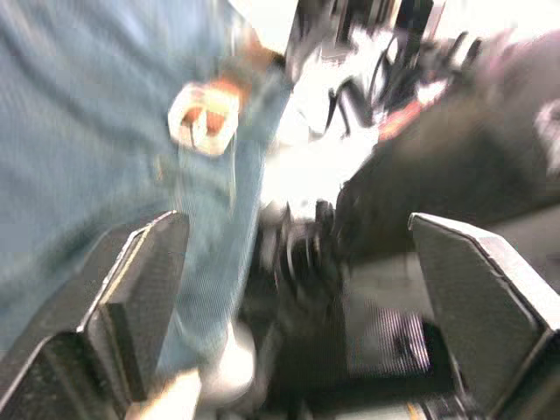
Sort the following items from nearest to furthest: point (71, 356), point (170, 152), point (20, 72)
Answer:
1. point (71, 356)
2. point (20, 72)
3. point (170, 152)

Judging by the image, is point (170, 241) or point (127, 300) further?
point (170, 241)

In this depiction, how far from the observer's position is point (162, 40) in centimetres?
31.4

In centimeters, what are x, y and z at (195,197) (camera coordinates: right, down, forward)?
(-7.0, -1.0, 29.1)

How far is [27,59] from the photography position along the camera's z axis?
20.9 centimetres

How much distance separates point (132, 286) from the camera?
2.57 inches

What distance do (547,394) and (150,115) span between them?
29.1 centimetres

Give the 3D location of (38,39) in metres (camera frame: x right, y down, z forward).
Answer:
(-0.151, -0.107, 0.215)

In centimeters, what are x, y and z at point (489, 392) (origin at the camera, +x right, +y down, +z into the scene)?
(4.4, 3.9, 7.2)

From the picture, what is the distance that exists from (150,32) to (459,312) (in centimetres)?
32.3

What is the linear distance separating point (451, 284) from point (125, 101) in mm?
267

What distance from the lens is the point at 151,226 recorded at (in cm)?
8.1

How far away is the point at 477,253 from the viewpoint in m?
0.07

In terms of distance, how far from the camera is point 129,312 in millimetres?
64

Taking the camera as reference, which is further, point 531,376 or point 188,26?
point 188,26

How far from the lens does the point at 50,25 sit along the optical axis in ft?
0.73

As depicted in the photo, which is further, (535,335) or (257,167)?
(257,167)

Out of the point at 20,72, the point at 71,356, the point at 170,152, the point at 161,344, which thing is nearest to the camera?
the point at 71,356

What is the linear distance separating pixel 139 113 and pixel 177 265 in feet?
0.71

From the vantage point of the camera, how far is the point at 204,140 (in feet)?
1.05

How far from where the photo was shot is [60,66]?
0.23 meters

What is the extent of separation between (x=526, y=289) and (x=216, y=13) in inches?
16.82
